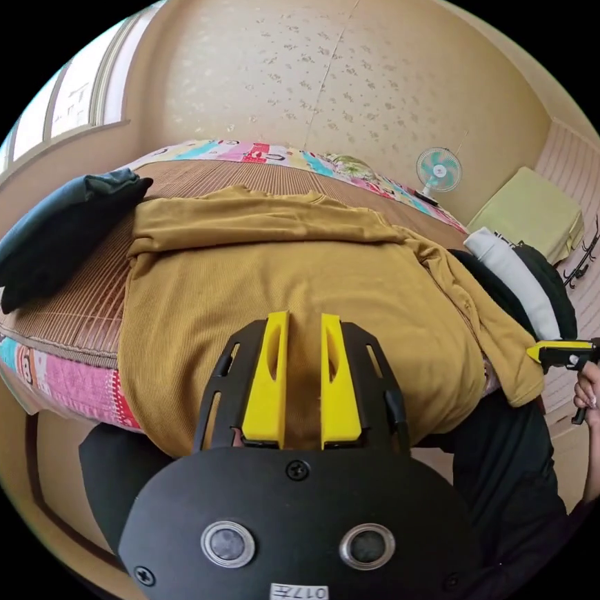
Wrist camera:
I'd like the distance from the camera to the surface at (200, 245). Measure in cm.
21.9
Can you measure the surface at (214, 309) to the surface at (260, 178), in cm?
51.9
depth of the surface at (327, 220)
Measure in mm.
336
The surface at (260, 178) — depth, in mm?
521
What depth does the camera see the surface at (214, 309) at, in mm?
162
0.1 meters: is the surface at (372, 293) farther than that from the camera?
Yes.
